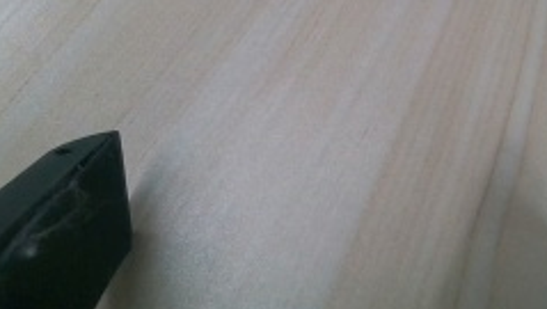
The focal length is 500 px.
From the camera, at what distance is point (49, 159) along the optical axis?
77 millimetres

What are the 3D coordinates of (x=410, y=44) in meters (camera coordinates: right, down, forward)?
(0.034, -0.027, 0.120)

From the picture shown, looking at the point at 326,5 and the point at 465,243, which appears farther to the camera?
the point at 326,5

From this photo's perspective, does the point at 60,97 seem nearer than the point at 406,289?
No

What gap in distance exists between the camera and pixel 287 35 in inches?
4.82

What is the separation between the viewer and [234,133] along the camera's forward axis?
112 mm

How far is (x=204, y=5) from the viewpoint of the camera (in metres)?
0.127

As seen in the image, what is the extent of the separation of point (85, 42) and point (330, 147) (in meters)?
0.066

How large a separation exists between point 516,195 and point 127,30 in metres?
0.099

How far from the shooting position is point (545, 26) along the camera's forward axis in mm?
122

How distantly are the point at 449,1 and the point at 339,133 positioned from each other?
49 mm

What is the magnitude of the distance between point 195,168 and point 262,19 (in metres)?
0.043

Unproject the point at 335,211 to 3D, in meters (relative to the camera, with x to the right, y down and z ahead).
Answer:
(0.013, 0.012, 0.104)

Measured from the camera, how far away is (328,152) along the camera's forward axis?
0.109 m

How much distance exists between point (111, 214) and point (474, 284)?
69mm

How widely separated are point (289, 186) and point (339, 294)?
0.024 metres

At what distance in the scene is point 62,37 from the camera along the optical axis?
12.4 cm

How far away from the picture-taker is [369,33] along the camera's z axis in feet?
0.401

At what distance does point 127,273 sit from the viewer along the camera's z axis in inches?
3.93

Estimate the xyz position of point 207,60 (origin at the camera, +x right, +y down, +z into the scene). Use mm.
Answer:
(-16, -23, 120)
